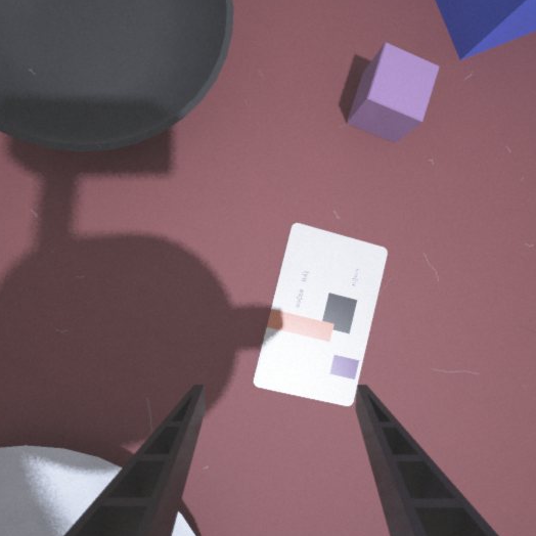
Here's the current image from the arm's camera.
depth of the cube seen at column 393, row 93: 188 mm.
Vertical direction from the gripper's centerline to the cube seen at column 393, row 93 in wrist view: Up.
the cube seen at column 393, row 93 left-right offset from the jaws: Right 53 mm.
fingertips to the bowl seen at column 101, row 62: 175 mm.
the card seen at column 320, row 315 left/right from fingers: Right 21 mm.
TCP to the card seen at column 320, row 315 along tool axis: 79 mm.
